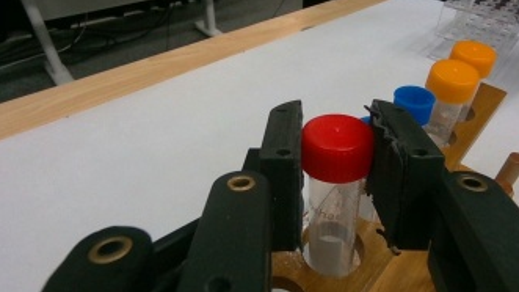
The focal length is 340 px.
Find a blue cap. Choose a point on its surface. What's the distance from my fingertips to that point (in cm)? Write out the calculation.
Where the fingertips would meet: at (333, 142), depth ≈ 11.4 cm
Blue cap: at (413, 98), depth ≈ 13.7 cm
Forward = object depth - fingertip depth = 13.7 - 11.4 = 2.3 cm
Right of the fingertips ≈ 3.4 cm
Down from the fingertips ≈ -1.6 cm
Straight-line distance = sqrt(forward^2 + right^2 + down^2) = sqrt(2.3^2 + 3.4^2 + (-1.6)^2) = 4.4 cm
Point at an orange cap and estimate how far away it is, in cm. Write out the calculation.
Position in the image: (452, 79)
Edges: (431, 73), (473, 89)
Size in the image = sqrt((473 - 431)^2 + (89 - 73)^2) = 45 px
Physical size ≈ 1.9 cm
Distance = focal length * physical size / size in the image = 340 * 1.9 / 45 = 14.4 cm
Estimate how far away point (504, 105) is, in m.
0.359
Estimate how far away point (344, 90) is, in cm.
36.6
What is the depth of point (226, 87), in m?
0.359
